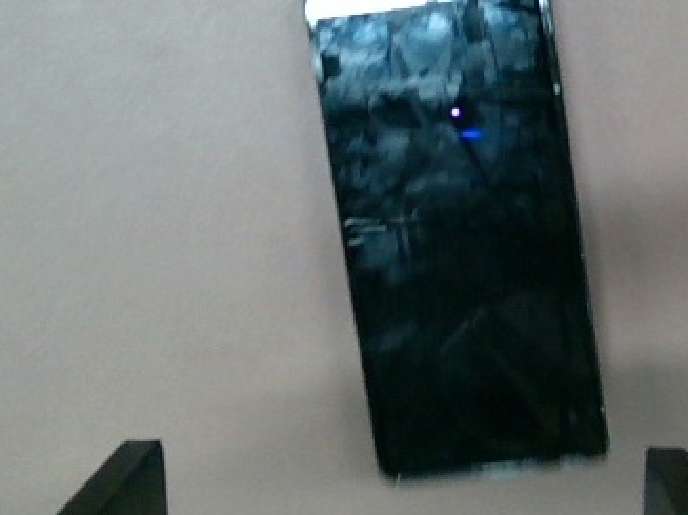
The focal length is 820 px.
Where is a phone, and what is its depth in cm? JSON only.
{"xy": [434, 64], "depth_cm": 24.1}
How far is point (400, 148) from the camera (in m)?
0.244
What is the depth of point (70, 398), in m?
0.260
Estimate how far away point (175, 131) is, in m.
0.252
